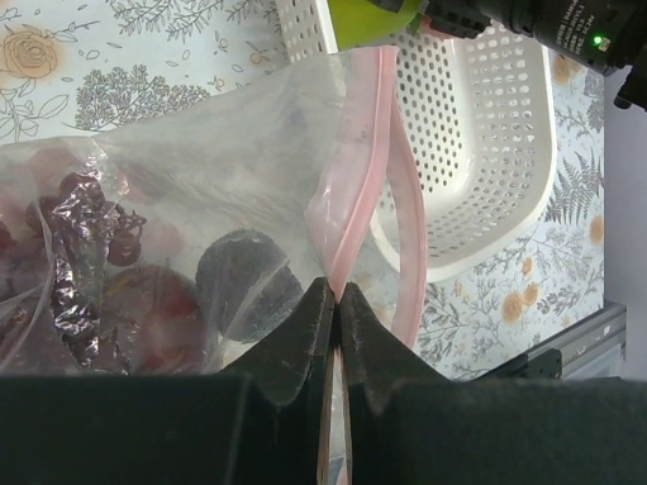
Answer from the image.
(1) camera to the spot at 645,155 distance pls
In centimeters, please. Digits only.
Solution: 68.9
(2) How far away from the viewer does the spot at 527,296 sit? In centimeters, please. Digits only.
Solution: 60.8
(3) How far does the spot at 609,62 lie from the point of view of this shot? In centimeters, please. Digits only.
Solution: 26.3
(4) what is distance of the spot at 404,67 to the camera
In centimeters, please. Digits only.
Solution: 44.4
